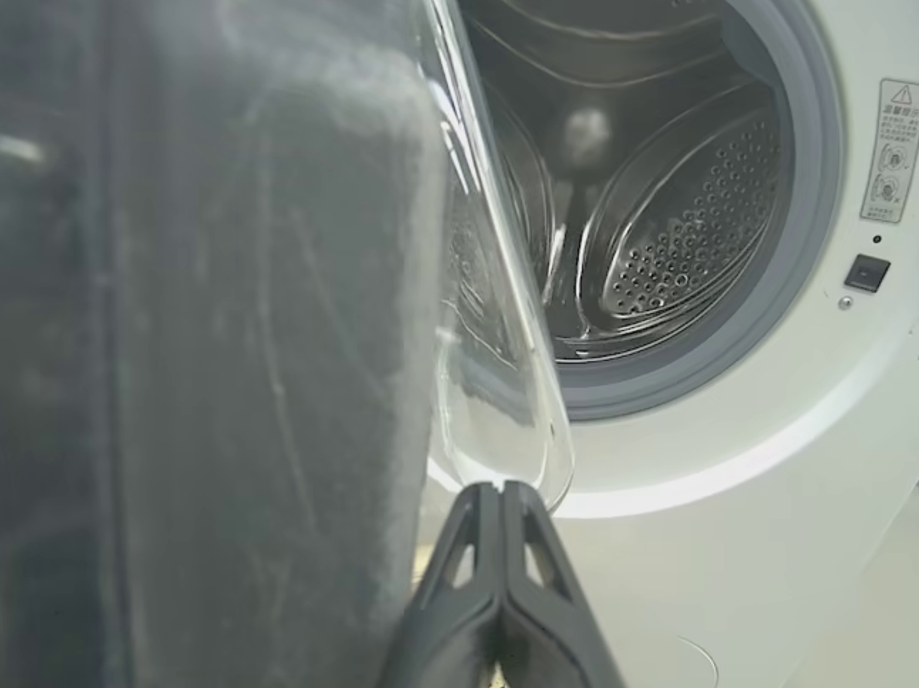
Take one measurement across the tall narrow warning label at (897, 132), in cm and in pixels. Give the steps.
Physical span ≈ 8.2 cm
Opposite edges: (883, 223), (905, 81)
Span in pixels = √((905 − 883)² + (223 − 81)²) = 144 px
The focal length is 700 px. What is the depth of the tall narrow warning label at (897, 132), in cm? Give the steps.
Distance from the camera = focal length × physical span ÷ span in pixels = 700 × 8.2 ÷ 144 = 39.9 cm
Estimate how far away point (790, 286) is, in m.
0.46
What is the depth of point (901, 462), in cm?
48.9
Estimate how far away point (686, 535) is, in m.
0.55
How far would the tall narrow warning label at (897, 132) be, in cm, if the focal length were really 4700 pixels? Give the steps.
Distance from the camera = focal length × physical span ÷ span in pixels = 4700 × 8.2 ÷ 144 = 267.6 cm
